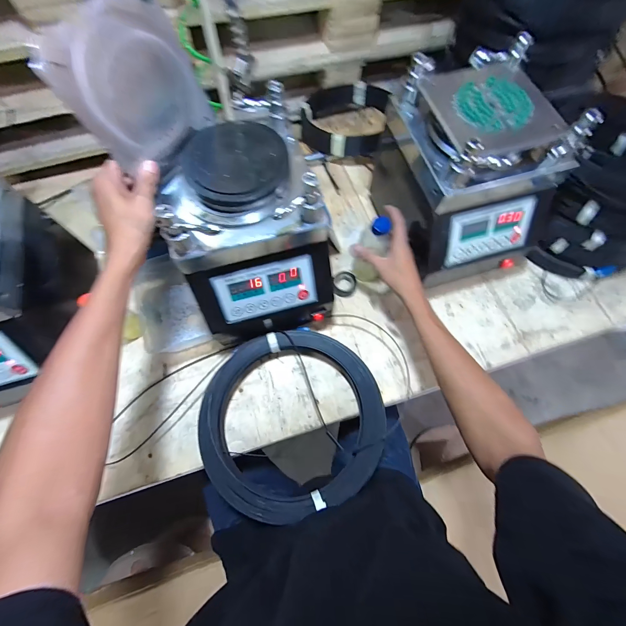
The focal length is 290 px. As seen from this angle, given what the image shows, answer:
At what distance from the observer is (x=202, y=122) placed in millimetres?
437

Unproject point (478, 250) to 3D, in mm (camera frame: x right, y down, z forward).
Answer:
(294, -111, 525)

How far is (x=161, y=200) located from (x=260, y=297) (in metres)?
0.20

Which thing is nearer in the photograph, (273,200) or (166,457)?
(273,200)

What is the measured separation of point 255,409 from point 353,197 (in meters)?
0.53

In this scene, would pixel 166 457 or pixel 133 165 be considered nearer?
pixel 133 165

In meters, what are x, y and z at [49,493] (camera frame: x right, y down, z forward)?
(-0.207, 0.142, 0.232)

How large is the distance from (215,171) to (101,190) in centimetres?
13.8

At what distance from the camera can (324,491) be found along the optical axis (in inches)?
18.82

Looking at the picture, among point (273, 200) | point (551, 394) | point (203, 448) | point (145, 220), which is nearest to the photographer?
point (145, 220)

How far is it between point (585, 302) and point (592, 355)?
42.04 inches

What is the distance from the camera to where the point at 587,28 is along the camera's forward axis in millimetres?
561

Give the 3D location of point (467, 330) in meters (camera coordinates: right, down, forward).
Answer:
(0.316, 0.035, 0.603)

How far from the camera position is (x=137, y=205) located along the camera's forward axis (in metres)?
0.36

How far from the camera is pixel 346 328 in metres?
0.60

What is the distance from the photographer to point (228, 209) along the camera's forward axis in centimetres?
41.1

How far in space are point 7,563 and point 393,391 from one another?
51.0 cm

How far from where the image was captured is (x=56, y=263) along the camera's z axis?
22.82 inches

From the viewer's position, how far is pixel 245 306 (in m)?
0.48

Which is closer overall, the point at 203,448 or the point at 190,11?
the point at 203,448

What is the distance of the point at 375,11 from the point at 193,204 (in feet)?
2.35

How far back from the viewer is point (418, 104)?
1.591 feet

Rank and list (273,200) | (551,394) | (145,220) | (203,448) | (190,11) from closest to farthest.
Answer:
1. (145,220)
2. (273,200)
3. (203,448)
4. (190,11)
5. (551,394)
